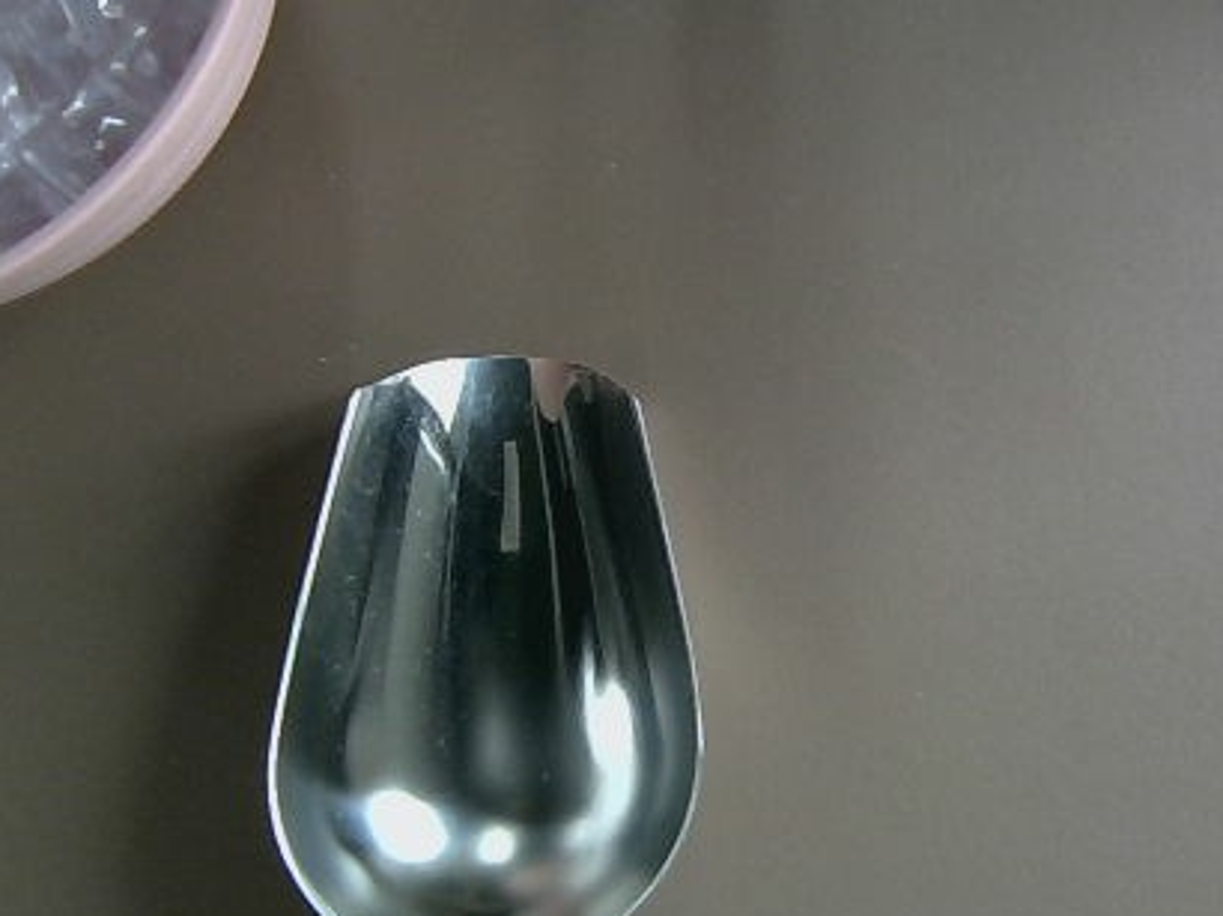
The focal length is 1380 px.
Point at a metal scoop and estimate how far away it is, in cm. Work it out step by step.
Location: (487, 732)
Edges: (272, 734), (689, 810)
Size in pixels = √((689 − 272)² + (810 − 734)²) = 424 px
Real size ≈ 9.8 cm
Distance = focal length × real size ÷ size in pixels = 1380 × 9.8 ÷ 424 = 31.9 cm
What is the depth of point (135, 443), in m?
0.352
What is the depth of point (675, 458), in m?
0.365
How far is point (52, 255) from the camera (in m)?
0.265
